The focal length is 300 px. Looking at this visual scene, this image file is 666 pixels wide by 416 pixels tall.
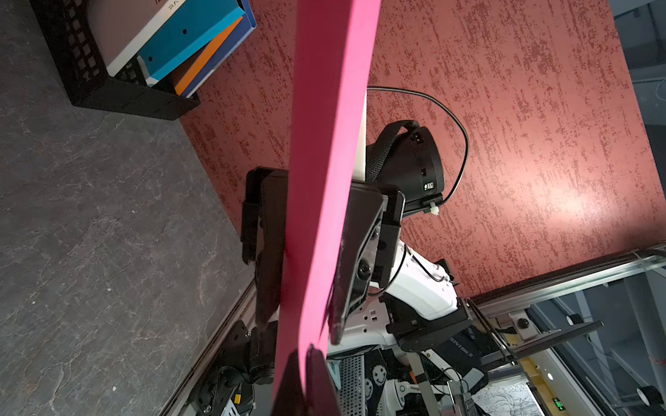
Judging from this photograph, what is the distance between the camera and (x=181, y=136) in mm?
718

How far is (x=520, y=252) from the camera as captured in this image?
79.5 cm

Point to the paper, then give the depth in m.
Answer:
(330, 113), 0.068 m

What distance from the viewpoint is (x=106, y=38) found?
0.442 meters

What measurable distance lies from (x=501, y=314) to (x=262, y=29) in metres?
0.892

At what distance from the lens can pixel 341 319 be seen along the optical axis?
0.470ft

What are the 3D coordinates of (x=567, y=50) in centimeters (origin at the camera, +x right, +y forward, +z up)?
(48.2, 66.2, 30.9)

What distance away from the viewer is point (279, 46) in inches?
28.20

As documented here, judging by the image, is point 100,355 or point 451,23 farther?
point 451,23

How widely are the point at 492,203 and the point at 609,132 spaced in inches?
10.30

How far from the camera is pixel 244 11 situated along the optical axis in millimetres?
479

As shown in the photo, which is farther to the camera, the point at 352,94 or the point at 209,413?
the point at 209,413

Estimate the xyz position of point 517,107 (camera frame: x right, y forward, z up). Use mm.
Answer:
(406, 705, 212)

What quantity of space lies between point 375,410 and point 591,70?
1.087 meters

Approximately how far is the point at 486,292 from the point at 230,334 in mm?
643

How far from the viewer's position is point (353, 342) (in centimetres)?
52.5

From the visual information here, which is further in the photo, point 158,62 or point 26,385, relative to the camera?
point 158,62

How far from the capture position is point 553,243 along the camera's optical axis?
30.77 inches

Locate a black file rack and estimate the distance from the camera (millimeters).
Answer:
(73, 47), 456 millimeters
